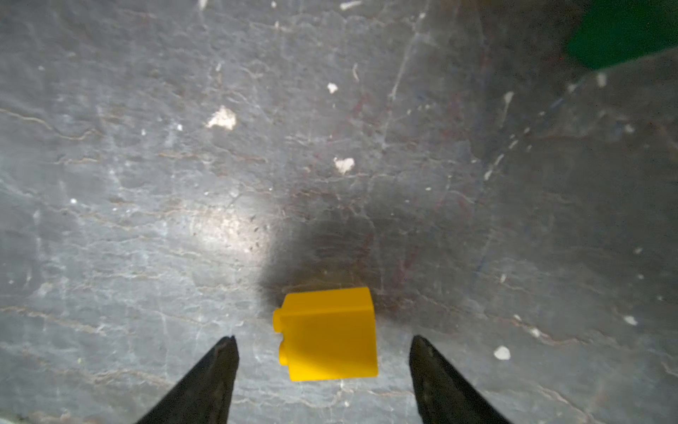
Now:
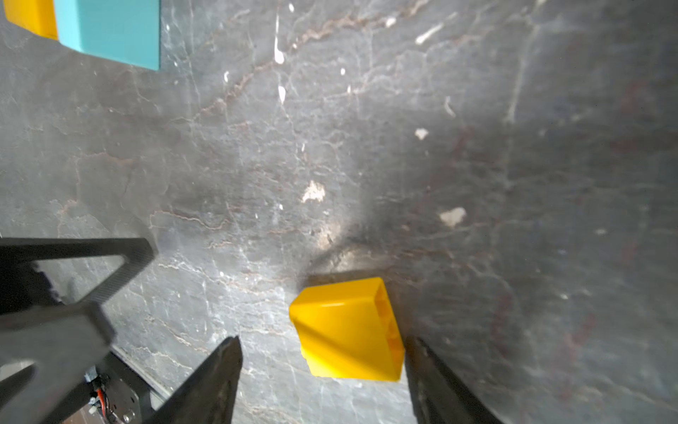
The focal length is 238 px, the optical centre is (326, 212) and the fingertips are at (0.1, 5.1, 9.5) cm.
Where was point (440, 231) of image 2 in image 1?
[333, 176]
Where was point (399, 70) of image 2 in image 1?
[323, 25]
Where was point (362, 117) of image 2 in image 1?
[285, 56]
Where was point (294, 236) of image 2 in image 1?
[191, 163]
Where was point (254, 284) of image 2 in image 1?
[125, 217]
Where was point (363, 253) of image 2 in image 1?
[265, 189]
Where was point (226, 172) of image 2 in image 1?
[106, 68]
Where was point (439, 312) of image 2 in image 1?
[322, 247]
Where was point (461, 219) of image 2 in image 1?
[350, 168]
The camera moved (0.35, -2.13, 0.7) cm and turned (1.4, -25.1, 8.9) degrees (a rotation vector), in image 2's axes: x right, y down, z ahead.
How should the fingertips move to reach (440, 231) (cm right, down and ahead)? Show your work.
Same point in image 1: (333, 176)
Lens distortion: small
With the camera's turn undone = (333, 176) rotated by (-1.4, 25.1, -8.9) degrees = (439, 169)
Parallax in y = 169 - 231 = -62 px
Pixels from centre = 169 - 212 = -43 px
Depth = (focal length * move down - pixels from centre * move ahead) / parallax = (238 * (-2.13) - (-43) * 0.7) / (-62) = (-506.94 - (-30.1)) / (-62) = -476.84 / (-62) = 7.7 cm
Right of the camera = (x - centre x) * depth / focal length = (440 - 326) * 7.7 / 238 = 3.7 cm
Down from the camera = (y - centre y) * depth / focal length = (231 - 212) * 7.7 / 238 = 0.6 cm
From the fingertips = (right, down, depth) - fingertips = (3.7, 0.6, 7.7) - (0.1, 5.1, 9.5) = (3.6, -4.5, -1.8) cm
Between the fingers? no
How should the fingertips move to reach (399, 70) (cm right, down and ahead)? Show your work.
Same point in image 1: (323, 25)
Lens distortion: small
With the camera's turn undone = (323, 25) rotated by (-1.4, 25.1, -8.9) degrees = (401, 17)
Parallax in y = 17 - 70 = -53 px
Pixels from centre = 17 - 212 = -195 px
Depth = (focal length * move down - pixels from centre * move ahead) / parallax = (238 * (-2.13) - (-195) * 0.7) / (-53) = (-506.94 - (-136.5)) / (-53) = -370.44 / (-53) = 7.0 cm
Right of the camera: about 2.2 cm
Down from the camera: about -3.9 cm
From the fingertips = (right, down, depth) - fingertips = (2.2, -3.9, 7.0) - (0.1, 5.1, 9.5) = (2.1, -9.0, -2.5) cm
Between the fingers? no
